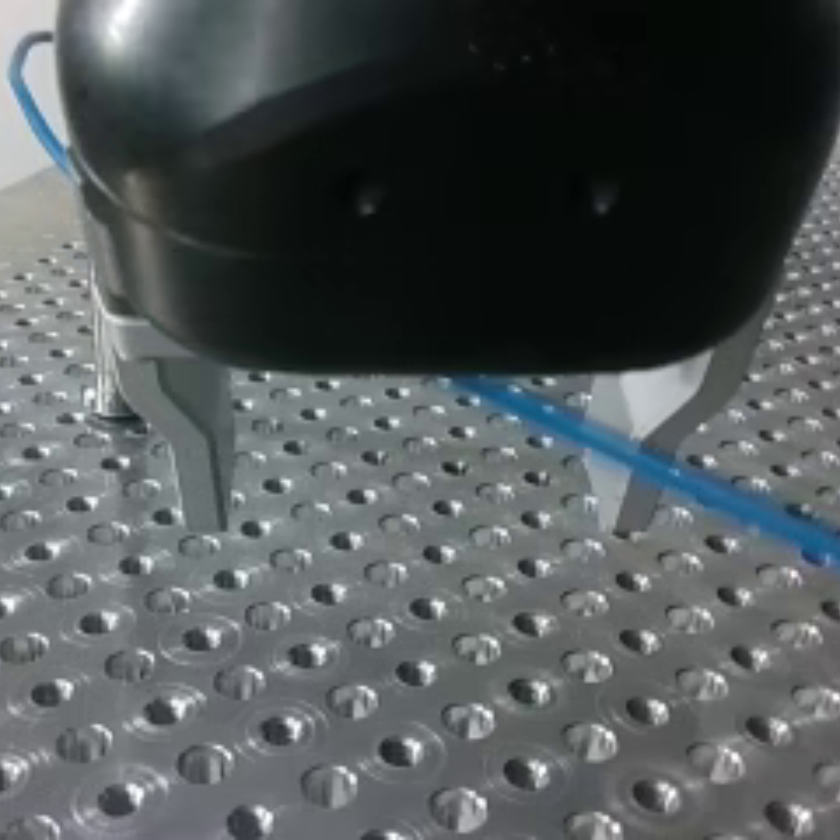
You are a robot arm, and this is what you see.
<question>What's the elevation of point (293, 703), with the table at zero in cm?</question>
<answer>0.0 centimeters.</answer>
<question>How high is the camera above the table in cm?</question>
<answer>12.3 centimeters.</answer>
